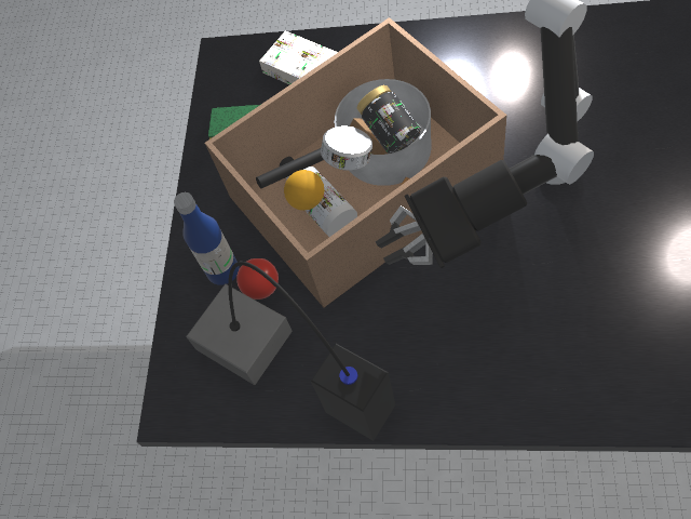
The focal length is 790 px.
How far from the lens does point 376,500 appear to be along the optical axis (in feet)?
6.64

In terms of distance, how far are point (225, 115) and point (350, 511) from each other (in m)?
1.07

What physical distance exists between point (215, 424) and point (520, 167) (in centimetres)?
62.4

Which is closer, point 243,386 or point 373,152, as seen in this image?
point 243,386

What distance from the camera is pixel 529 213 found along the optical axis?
54.32 inches

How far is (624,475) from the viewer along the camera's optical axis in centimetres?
197.9

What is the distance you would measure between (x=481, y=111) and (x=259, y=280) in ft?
1.51

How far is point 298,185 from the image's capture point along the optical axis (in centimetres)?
131.2

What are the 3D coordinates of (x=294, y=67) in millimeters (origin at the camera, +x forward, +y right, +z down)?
(1562, -102, -380)

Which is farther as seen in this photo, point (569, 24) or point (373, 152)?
point (373, 152)

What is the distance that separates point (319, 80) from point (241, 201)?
253mm

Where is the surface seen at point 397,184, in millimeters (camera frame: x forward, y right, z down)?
(1440, 95, -136)

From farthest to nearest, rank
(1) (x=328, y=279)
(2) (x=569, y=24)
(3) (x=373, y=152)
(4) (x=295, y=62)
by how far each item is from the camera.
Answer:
(4) (x=295, y=62), (3) (x=373, y=152), (1) (x=328, y=279), (2) (x=569, y=24)

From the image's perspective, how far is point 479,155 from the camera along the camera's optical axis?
51.74 inches

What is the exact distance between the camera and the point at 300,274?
133.0 cm

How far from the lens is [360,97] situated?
1.46m

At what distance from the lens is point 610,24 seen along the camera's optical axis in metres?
1.55
